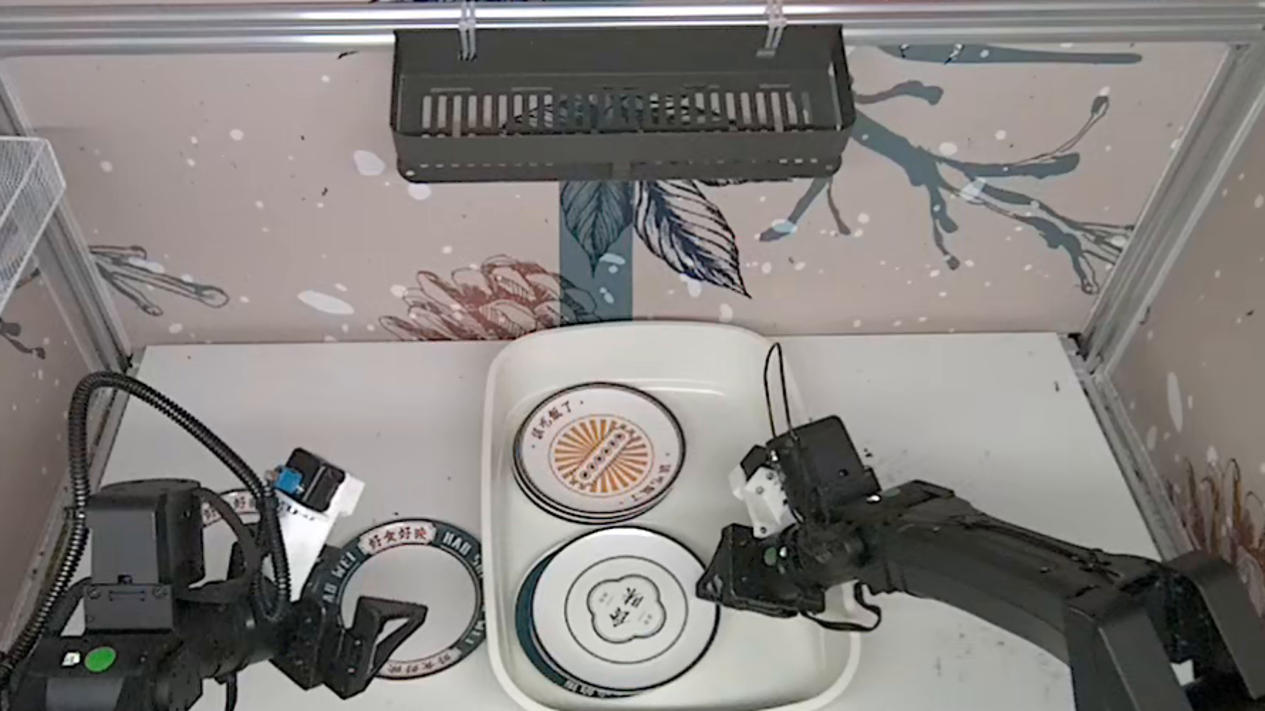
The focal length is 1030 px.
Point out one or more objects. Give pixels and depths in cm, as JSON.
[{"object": "large orange sunburst plate", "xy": [587, 454], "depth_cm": 110.5}]
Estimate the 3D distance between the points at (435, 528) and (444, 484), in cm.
6.7
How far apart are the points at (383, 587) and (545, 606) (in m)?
0.166
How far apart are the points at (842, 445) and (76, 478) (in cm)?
54.0
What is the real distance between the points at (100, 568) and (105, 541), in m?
0.015
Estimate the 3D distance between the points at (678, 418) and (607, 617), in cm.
25.7
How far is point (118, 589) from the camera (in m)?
0.585
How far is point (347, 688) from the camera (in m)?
0.684
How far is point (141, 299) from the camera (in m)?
1.227
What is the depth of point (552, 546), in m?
1.028
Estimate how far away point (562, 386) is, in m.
1.148
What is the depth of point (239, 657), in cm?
64.8
